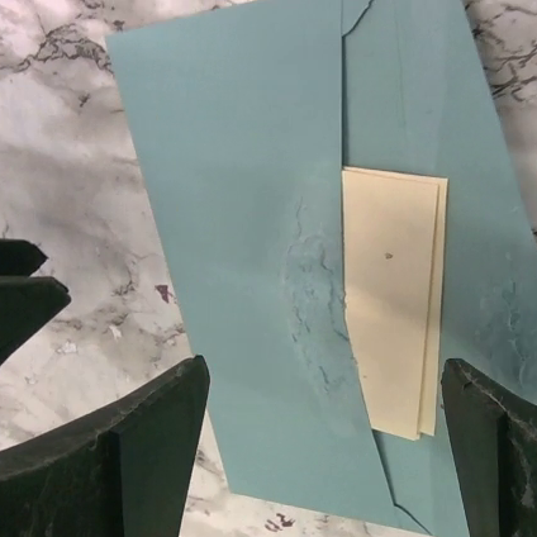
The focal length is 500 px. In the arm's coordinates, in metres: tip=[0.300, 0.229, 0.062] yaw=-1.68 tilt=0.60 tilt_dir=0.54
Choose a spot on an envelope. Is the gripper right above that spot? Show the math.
Envelope: at (255, 99)
Where the gripper would land: (375, 311)
Gap right in the image: about -0.045 m
Gap up in the image: about 0.076 m
Image right, in the arm's axes = (cos(yaw), sin(yaw)) = (cos(-1.68), sin(-1.68)) = (-0.109, -0.994)
Image up, in the arm's axes = (-sin(yaw), cos(yaw)) = (0.994, -0.109)
Move = gap right * image right + gap up * image up = -0.045 * (-0.109, -0.994) + 0.076 * (0.994, -0.109) = (0.080, 0.036) m
Target = tip + move = (0.300, 0.229) + (0.080, 0.036) = (0.380, 0.265) m
Length of the move = sqrt(0.080^2 + 0.036^2) = 0.088 m
Lined up (within 0.02 m)? 0.088 >= 0.02, so no
